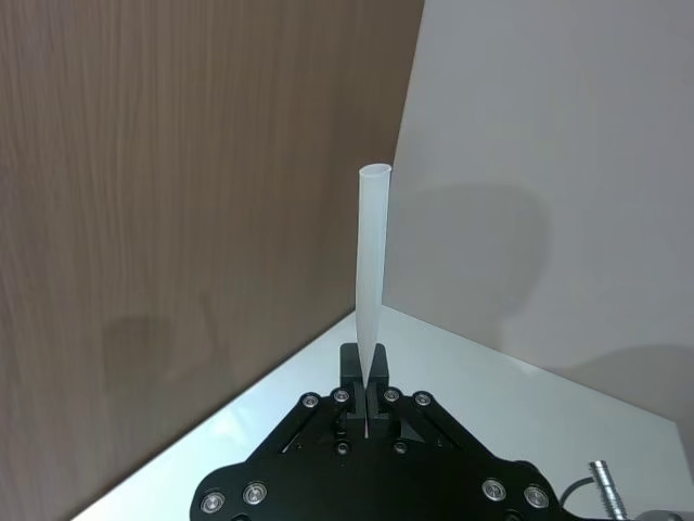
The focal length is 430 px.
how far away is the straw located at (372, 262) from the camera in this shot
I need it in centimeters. 15.2
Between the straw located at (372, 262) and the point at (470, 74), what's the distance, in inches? 22.2
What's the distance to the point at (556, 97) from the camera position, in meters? 0.573
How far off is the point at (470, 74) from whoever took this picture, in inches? 24.2
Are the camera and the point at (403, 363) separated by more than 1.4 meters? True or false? False.
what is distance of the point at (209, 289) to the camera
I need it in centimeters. 41.7
